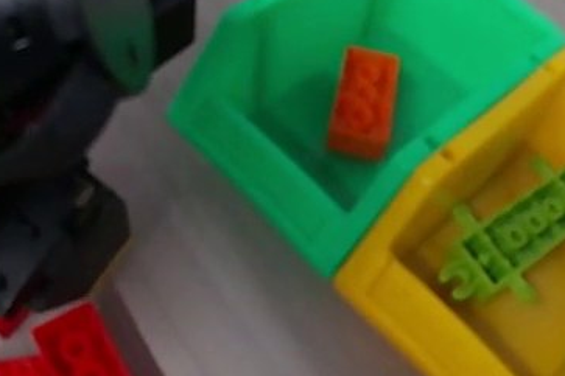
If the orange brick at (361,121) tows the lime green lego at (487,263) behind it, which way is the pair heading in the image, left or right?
left
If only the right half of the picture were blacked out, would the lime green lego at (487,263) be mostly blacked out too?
yes
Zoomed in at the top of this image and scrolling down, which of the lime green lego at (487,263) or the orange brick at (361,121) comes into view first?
the orange brick
